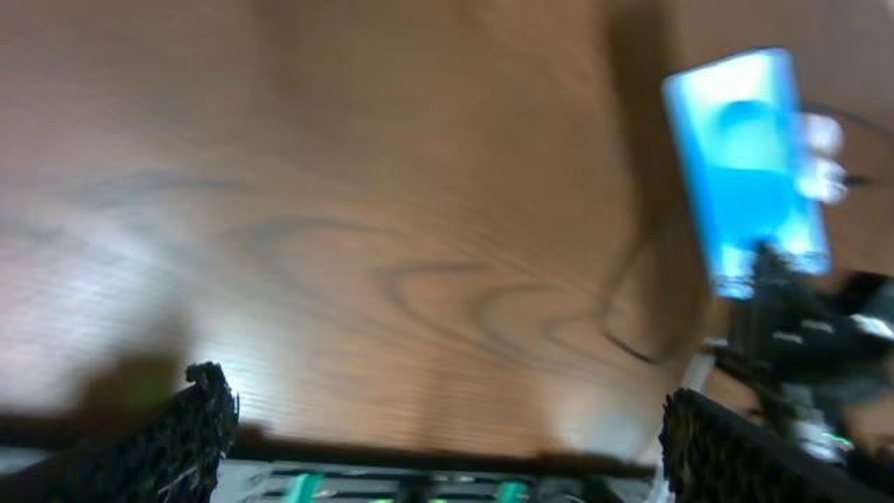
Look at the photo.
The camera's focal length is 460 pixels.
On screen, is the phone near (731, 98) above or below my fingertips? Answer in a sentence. The phone near (731, 98) appears above the fingertips in the camera image.
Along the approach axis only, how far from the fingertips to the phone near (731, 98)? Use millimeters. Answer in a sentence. In the pointing direction, the distance still to close between the jaws and the phone near (731, 98) is 235 mm.
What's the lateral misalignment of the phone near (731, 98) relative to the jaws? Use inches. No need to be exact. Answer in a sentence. Measured sideways from the fingers, the position of the phone near (731, 98) is 7 in right.
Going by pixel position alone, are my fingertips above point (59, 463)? Yes.
